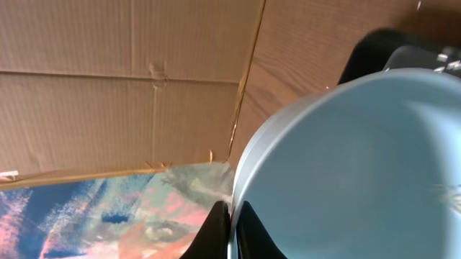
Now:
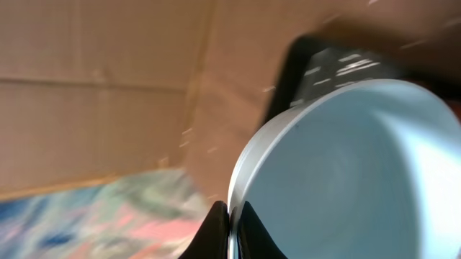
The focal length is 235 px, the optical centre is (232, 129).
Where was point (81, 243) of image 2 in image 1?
[136, 223]
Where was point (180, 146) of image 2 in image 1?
[228, 140]
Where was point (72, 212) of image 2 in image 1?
[128, 195]
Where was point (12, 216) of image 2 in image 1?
[82, 194]
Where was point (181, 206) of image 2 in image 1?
[226, 198]
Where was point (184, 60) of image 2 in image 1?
[236, 53]
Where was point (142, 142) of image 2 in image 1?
[191, 135]
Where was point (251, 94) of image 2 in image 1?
[308, 93]
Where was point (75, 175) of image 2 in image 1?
[131, 163]
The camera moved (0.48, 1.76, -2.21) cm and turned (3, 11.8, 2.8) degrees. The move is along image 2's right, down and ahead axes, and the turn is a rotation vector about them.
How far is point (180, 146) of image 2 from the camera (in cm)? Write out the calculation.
In image 1: (228, 140)
Lens distortion: small
Corrected for the turn = (228, 140) rotated by (-3, -11.8, -2.8) degrees = (179, 154)
Parallax in y = 154 − 146 = 8 px, too small to triangulate
Depth by eye ≈ 56.9 cm
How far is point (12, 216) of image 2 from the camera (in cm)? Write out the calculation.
In image 1: (82, 194)
Lens distortion: small
Corrected for the turn = (82, 194) rotated by (-3, -11.8, -2.8) degrees = (3, 231)
Parallax in y = 231 − 216 = 15 px
Pixels from centre = 231 − 129 = 102 px
Depth = (focal length × move down − pixels from centre × move ahead) / parallax = (235 × 1.76 − 102 × (-2.21)) / 15 = (413.6 − (-225.42)) / 15 = 639.02 / 15 = 42.6 cm
